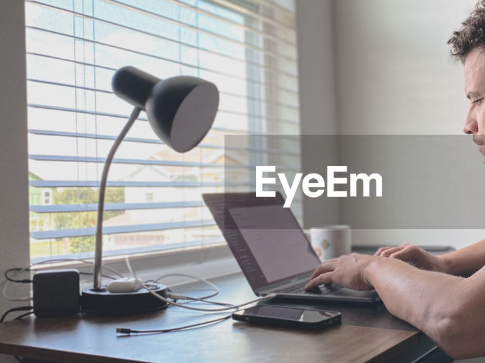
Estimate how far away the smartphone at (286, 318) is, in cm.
113.4
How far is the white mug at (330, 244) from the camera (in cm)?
177.3
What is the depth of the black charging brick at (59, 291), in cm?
120.6
